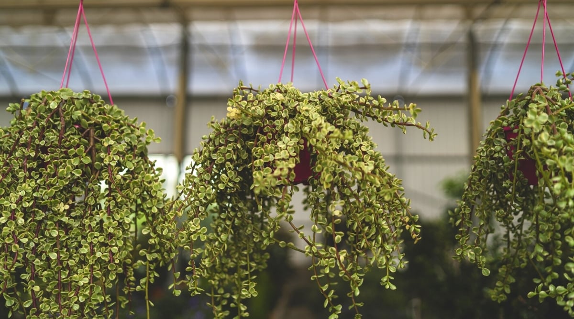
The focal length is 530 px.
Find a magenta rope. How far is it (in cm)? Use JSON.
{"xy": [96, 57], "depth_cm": 117.4}
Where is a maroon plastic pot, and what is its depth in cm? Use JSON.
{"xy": [523, 163], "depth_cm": 110.5}
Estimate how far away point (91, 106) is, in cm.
110.9
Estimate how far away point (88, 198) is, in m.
1.058
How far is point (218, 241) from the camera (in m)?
1.135
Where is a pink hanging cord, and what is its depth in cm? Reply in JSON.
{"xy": [293, 49], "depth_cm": 115.5}
